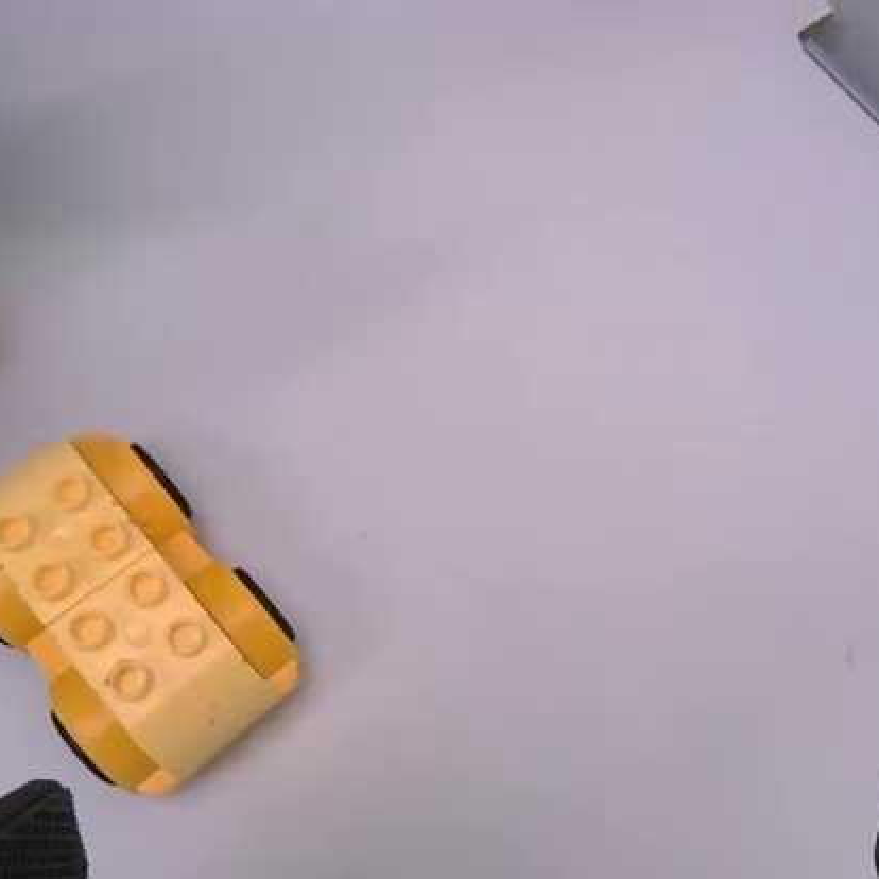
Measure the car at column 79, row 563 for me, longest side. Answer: 9.0 cm.
